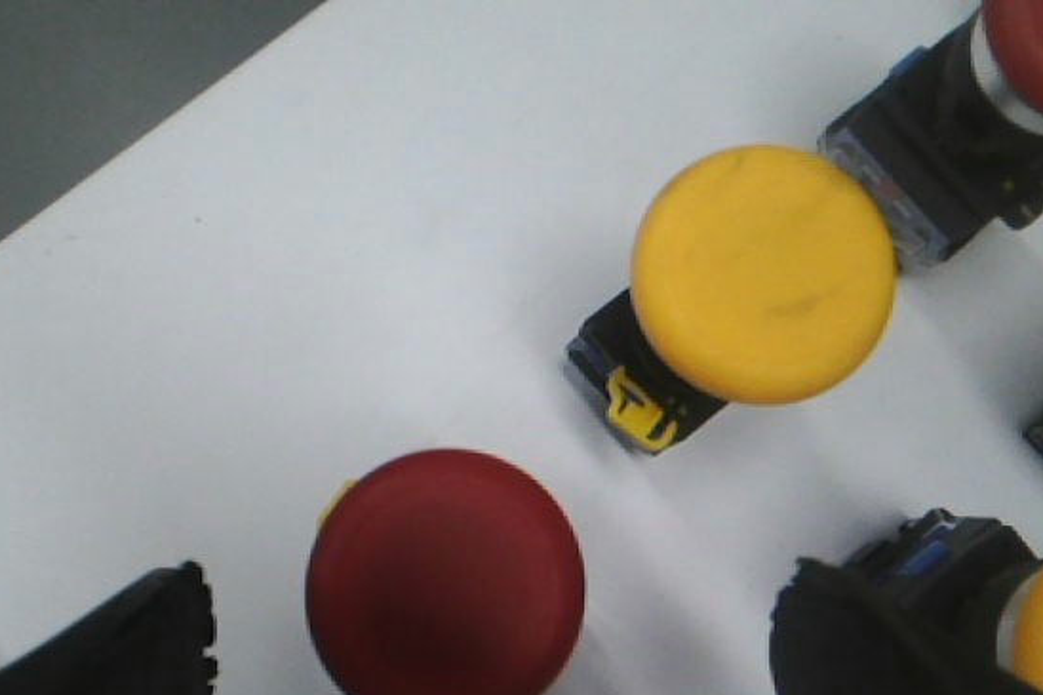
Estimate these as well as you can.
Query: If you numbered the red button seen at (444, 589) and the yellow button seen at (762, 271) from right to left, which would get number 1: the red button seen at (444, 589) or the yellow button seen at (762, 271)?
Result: the yellow button
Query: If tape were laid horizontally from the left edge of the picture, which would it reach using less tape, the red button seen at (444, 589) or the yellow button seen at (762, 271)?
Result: the red button
